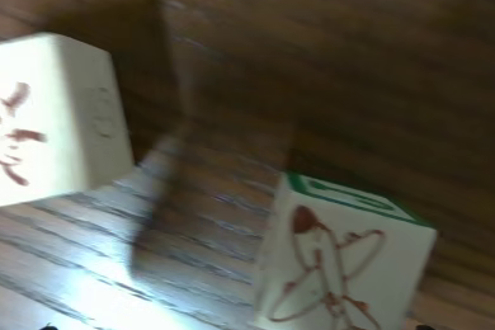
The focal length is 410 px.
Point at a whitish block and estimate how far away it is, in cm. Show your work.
Location: (23, 99)
Opposite edges: (8, 40), (45, 197)
Size in the image = sqrt((45 - 8)^2 + (197 - 40)^2) = 161 px
Physical size: about 3.0 cm
Distance = focal length * physical size / size in the image = 410 * 3.0 / 161 = 7.6 cm
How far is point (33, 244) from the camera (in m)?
0.118
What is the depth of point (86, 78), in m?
0.087
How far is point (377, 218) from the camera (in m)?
0.080
